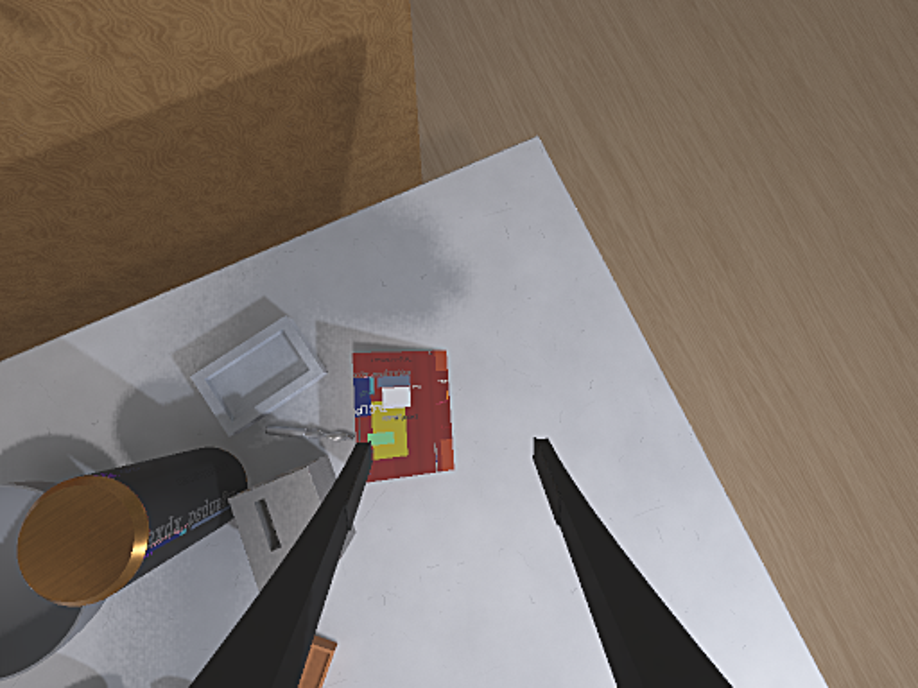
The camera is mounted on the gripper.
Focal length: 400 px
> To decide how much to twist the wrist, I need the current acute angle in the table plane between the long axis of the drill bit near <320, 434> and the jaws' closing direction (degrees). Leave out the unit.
7
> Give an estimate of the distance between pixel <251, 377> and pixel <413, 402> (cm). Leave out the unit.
14
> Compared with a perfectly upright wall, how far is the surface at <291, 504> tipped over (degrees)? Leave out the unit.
90
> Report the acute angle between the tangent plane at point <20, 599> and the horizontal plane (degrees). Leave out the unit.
55
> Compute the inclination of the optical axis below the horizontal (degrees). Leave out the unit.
82
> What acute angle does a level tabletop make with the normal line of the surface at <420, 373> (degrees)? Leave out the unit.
72
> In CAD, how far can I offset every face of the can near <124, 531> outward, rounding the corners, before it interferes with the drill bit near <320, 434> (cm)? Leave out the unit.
3
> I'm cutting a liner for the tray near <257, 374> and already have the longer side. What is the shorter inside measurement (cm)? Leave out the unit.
4
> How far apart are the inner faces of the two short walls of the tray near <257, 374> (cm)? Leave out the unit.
7
